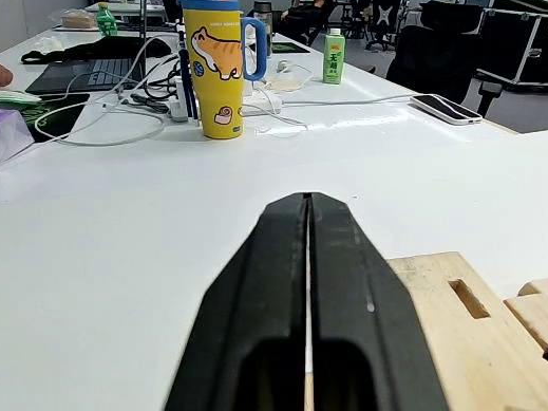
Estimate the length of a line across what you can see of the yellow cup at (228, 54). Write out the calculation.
Actual size ≈ 20.5 cm
Opposite edges: (219, 0), (241, 132)
Apparent size = √((241 − 219)² + (132 − 0)²) = 134 px
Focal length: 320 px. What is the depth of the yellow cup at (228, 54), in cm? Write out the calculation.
Depth = focal length × actual size ÷ apparent size = 320 × 20.5 ÷ 134 = 49.0 cm
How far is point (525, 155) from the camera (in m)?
0.541
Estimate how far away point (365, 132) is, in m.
0.607
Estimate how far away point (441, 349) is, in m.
0.209
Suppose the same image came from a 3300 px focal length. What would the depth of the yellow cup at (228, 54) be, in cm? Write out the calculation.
Depth = focal length × actual size ÷ apparent size = 3300 × 20.5 ÷ 134 = 504.9 cm
